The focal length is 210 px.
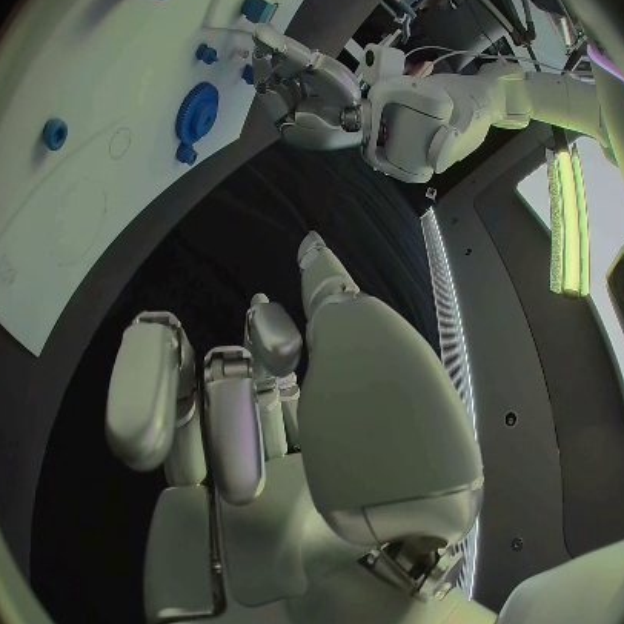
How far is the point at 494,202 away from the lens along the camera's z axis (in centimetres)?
171.9

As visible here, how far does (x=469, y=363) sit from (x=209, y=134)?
174.5 cm

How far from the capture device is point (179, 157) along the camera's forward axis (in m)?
0.197

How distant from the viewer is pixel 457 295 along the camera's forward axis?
163.5 cm

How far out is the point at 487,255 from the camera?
153.6 cm

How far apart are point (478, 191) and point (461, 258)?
1.036 m

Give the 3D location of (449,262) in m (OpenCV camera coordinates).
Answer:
(1.467, -0.453, 1.909)

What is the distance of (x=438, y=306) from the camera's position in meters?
1.738

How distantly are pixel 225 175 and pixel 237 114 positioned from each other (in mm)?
168

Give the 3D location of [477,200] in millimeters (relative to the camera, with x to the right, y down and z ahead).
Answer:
(2027, -1154, 1951)

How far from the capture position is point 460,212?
6.921 ft

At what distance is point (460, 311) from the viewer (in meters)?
1.537

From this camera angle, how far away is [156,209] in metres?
0.229

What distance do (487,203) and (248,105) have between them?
2.748m

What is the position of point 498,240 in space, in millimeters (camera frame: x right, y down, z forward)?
(1815, -602, 1491)

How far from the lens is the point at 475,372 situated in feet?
3.875

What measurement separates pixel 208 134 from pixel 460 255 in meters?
2.350
